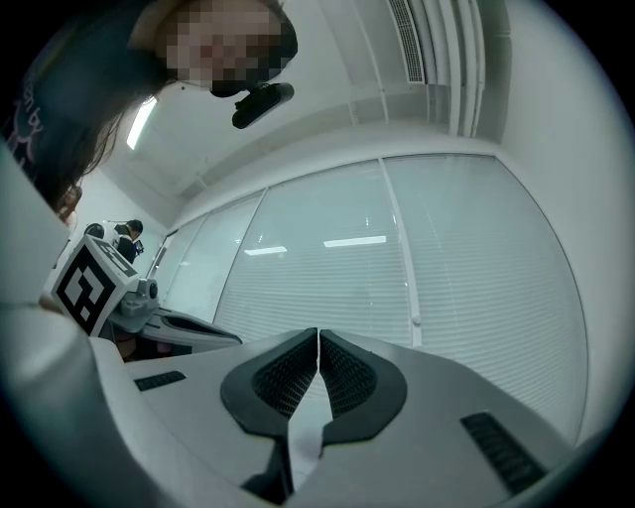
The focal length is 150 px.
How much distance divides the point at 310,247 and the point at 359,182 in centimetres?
57.2

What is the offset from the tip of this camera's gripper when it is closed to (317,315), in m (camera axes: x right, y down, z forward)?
(0.007, 0.203, 0.490)

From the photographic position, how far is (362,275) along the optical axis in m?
0.622

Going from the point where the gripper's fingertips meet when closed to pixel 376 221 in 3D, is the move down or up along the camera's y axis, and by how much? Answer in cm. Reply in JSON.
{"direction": "up", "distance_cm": 21.8}

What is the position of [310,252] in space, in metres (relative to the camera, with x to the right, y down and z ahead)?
(-0.042, -0.006, 0.773)

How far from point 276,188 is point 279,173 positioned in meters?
0.250

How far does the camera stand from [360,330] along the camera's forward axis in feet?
1.682

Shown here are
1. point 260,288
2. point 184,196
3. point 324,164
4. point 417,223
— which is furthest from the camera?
point 184,196

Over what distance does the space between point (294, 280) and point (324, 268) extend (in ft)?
0.533

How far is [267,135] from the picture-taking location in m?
1.664

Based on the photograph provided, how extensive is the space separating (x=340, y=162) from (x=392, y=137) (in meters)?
0.609

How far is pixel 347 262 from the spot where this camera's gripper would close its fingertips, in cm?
58.6

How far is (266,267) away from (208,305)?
49.8 cm

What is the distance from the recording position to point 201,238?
133.8 cm

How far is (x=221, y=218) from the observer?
4.501 ft

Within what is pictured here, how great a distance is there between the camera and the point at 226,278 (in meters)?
0.885

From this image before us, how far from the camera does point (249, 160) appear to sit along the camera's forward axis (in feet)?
6.429

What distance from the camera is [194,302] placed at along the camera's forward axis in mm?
895

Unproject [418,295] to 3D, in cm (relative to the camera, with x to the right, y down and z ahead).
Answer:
(38.8, 16.1, 50.7)

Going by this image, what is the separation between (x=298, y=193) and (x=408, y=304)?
1003 millimetres

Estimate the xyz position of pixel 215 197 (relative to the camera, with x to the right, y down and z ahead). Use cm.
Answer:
(-140.8, -76.8, 176.1)

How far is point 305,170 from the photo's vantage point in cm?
123.0

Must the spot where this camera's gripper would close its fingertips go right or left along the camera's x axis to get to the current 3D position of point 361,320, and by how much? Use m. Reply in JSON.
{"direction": "right", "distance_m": 0.173}

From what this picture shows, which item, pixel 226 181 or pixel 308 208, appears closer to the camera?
pixel 308 208

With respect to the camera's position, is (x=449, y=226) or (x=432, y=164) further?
(x=432, y=164)

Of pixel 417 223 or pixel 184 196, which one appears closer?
pixel 417 223

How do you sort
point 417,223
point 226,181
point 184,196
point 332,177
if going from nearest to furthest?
point 417,223 < point 332,177 < point 226,181 < point 184,196
